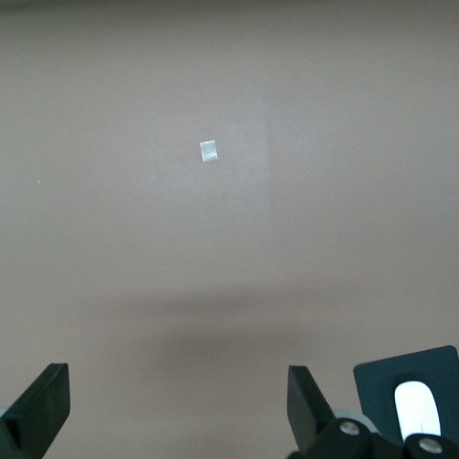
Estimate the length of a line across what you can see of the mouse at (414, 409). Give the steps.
Real span: about 5.7 cm
Endpoints: (397, 412), (436, 406)
Span in pixels = sqrt((436 - 397)^2 + (412 - 406)^2) = 39 px
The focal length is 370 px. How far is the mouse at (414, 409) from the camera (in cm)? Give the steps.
Distance = focal length * real span / span in pixels = 370 * 5.7 / 39 = 54.1 cm
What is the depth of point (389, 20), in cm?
54.2
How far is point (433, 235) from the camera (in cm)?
56.1
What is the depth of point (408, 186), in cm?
55.8
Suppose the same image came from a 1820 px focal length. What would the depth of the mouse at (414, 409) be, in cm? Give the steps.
Distance = focal length * real span / span in pixels = 1820 * 5.7 / 39 = 266.0 cm
